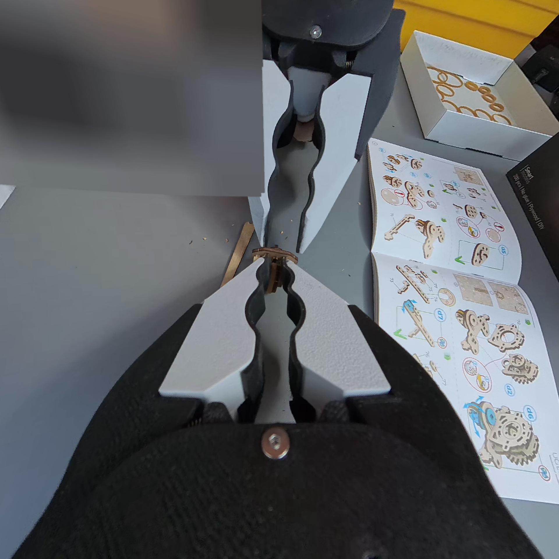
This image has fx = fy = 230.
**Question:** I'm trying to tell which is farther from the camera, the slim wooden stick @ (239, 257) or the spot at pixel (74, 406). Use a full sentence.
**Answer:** Looking at the slim wooden stick @ (239, 257) and the spot at pixel (74, 406), the one further back is the slim wooden stick @ (239, 257).

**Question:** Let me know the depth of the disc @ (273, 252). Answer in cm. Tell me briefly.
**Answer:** The disc @ (273, 252) appears at a camera distance of 15.2cm.

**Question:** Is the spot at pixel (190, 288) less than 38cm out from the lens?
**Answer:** Yep

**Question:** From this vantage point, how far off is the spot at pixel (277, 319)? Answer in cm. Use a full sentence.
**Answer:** From where the picture was taken, the spot at pixel (277, 319) is about 16.1cm away.

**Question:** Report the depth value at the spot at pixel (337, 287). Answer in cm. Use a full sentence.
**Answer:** The distance from the camera to the spot at pixel (337, 287) is 18.0cm.

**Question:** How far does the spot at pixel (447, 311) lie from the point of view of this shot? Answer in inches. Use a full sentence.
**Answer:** From the lens, the spot at pixel (447, 311) is about 7.1in away.

